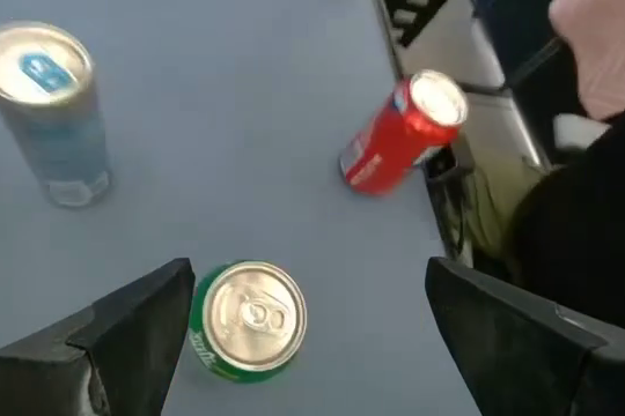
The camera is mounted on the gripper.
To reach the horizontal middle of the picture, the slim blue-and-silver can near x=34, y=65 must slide right.
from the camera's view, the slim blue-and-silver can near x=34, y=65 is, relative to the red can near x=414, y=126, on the left.
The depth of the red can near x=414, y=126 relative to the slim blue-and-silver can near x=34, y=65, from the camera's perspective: farther.
